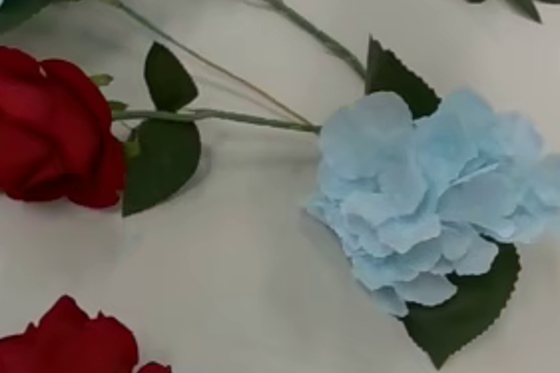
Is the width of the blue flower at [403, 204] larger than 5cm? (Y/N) Y
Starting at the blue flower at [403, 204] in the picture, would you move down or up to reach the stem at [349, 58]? Up
